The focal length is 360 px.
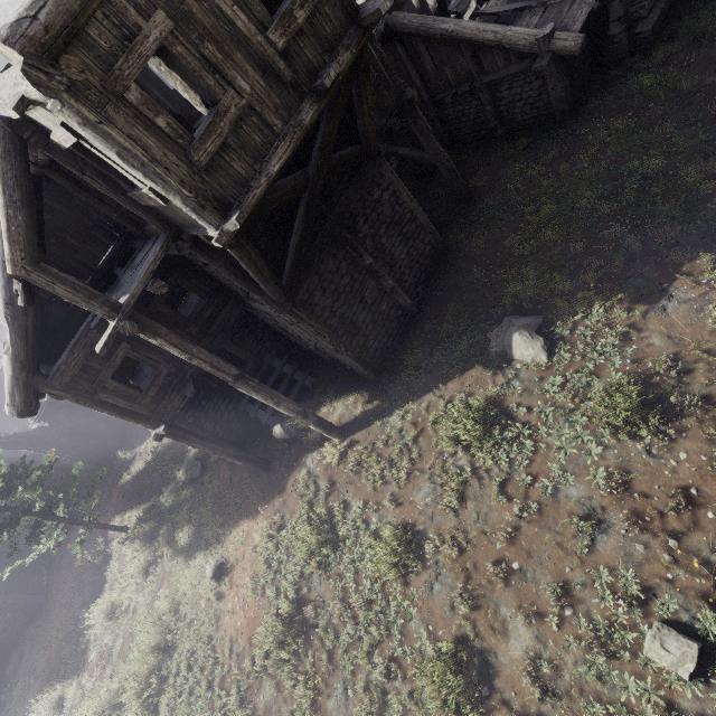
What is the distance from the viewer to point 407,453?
32.8 feet

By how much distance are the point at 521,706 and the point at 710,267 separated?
29.8 feet

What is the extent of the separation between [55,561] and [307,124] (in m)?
27.7

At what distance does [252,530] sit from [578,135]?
17.1 m

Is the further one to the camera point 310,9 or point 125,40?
point 310,9

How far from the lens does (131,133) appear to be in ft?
16.2

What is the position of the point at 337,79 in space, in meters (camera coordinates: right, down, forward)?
(-0.37, -4.98, 6.41)

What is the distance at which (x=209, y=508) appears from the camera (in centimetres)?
1436

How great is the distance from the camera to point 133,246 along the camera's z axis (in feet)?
34.6

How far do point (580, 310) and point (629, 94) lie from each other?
8.21 metres

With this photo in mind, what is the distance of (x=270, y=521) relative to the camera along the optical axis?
12156 mm

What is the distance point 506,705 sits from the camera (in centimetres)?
626

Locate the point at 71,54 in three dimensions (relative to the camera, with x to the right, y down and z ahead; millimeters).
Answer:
(-3544, -3752, 4422)

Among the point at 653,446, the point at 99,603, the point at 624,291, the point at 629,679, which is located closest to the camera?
the point at 629,679

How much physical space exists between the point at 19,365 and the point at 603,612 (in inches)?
502

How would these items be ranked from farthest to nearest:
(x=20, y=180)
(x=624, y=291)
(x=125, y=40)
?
(x=624, y=291) → (x=20, y=180) → (x=125, y=40)

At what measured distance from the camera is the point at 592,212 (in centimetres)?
985

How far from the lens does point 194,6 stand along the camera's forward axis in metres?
5.02

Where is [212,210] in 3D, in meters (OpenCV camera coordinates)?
(-2.34, -2.36, 5.74)

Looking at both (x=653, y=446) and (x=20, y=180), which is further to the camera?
(x=653, y=446)

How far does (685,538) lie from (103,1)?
11267mm

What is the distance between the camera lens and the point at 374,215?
34.1 feet
